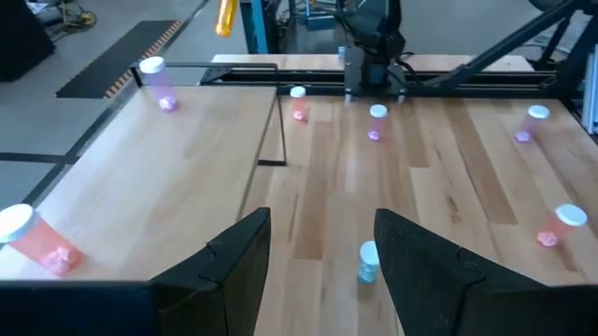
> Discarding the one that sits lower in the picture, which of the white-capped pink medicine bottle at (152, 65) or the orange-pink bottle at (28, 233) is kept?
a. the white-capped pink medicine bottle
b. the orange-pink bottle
a. the white-capped pink medicine bottle
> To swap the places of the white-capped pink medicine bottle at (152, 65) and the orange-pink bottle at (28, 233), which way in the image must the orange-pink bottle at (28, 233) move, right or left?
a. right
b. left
a. right
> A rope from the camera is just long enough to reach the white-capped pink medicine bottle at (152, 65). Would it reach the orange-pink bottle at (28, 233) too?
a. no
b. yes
b. yes
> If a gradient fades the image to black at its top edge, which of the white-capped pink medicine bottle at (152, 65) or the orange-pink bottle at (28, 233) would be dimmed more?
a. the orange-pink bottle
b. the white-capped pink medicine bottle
b. the white-capped pink medicine bottle
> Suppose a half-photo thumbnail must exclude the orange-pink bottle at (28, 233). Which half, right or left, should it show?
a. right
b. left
a. right
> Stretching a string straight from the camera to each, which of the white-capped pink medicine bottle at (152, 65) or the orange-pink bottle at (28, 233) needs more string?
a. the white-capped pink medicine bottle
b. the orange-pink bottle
a. the white-capped pink medicine bottle
